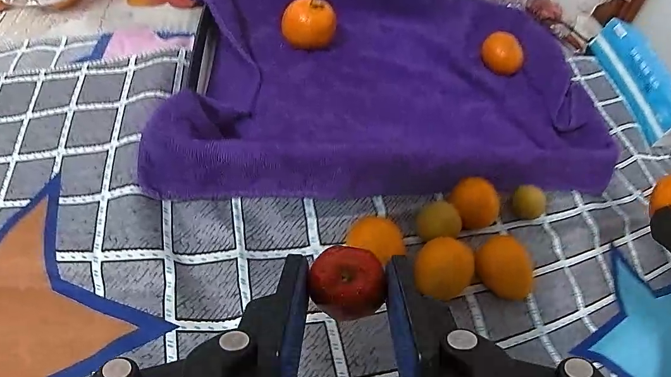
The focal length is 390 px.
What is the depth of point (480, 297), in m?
0.214
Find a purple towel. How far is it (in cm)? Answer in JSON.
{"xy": [378, 107], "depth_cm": 28.1}
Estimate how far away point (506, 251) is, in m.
0.207
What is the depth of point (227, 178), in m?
0.206
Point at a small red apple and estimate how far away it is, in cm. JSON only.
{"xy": [348, 279], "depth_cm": 10.7}
